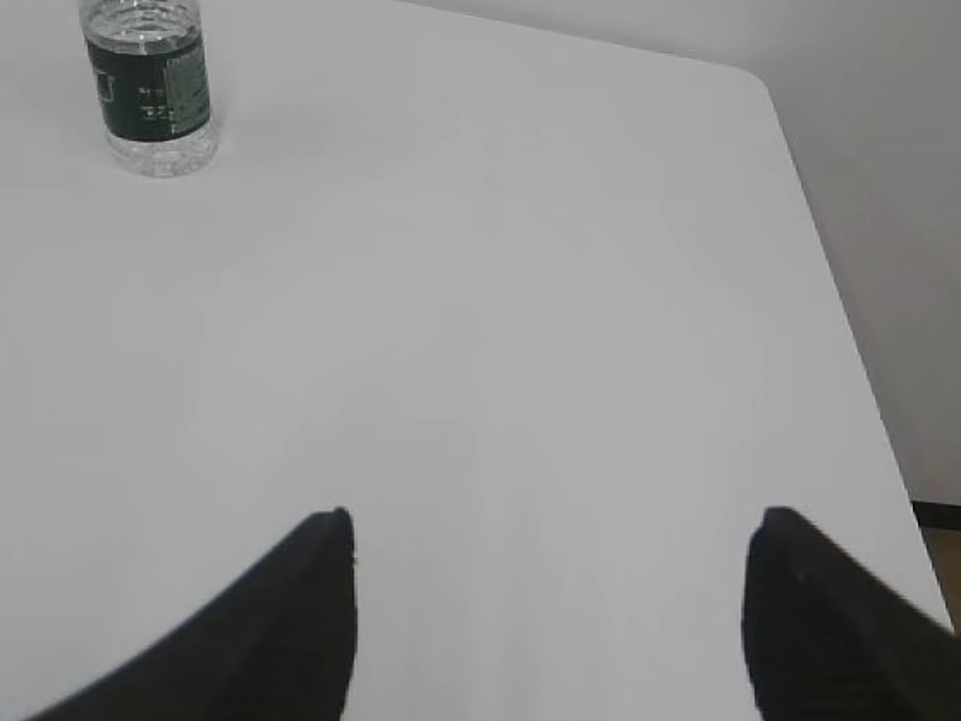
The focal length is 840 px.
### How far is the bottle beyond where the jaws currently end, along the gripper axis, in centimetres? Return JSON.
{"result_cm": 38.4}

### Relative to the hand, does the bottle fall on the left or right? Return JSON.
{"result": "left"}

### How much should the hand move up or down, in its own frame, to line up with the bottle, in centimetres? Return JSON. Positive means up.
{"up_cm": 2.1}

